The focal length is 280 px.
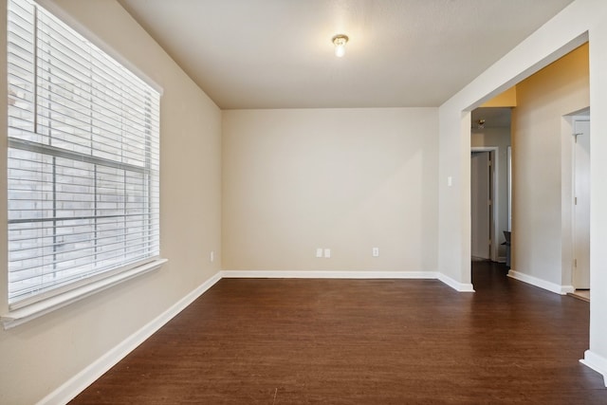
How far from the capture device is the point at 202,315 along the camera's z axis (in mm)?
2635

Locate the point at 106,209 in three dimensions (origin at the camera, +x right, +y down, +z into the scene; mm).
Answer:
(-1296, 44, 1815)

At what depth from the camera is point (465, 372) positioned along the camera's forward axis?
5.74 ft

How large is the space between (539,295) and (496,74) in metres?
2.55

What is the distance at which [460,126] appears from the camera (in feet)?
11.0

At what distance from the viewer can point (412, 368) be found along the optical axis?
5.87 ft

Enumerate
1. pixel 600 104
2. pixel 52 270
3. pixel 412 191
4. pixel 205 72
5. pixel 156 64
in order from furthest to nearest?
pixel 412 191, pixel 205 72, pixel 156 64, pixel 600 104, pixel 52 270

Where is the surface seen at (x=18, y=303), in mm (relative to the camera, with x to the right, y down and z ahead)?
(-1273, 453, 1231)

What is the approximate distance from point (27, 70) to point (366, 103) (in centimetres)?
337

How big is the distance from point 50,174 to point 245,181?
266 centimetres

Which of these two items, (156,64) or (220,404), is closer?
(220,404)

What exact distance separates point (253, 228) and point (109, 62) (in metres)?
2.63

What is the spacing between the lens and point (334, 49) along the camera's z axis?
7.93 ft

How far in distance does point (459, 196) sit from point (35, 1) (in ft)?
12.8

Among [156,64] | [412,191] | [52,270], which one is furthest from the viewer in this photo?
[412,191]

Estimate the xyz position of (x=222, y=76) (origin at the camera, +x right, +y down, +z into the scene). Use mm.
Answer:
(-865, -1345, 2939)

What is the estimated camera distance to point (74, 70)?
1547 millimetres

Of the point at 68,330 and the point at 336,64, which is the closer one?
the point at 68,330

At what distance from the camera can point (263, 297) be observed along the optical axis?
316 cm

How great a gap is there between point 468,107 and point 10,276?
4.03 m

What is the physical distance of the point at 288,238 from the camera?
158 inches

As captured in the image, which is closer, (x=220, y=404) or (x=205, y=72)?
(x=220, y=404)

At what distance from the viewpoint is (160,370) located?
1766mm
